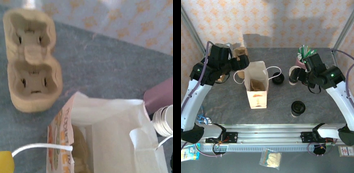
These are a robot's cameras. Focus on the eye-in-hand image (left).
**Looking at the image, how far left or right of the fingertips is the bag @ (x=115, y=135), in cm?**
Right: 5.0cm

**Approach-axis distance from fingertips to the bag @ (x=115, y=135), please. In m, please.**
0.194m

